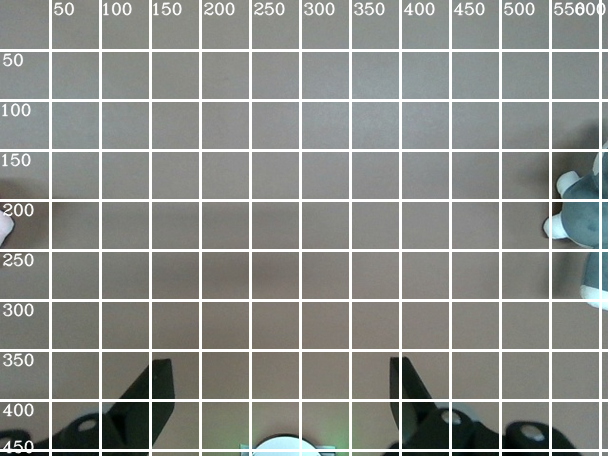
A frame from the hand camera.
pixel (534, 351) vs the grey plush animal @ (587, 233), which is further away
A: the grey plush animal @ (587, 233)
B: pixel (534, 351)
B
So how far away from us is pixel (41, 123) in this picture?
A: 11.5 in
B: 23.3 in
B
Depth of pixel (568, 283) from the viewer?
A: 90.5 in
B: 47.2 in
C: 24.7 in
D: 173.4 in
C
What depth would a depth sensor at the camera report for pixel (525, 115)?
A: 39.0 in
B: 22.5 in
B
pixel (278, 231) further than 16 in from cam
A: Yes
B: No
A
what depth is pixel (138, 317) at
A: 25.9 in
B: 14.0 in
A
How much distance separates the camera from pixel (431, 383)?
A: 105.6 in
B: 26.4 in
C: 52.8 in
B
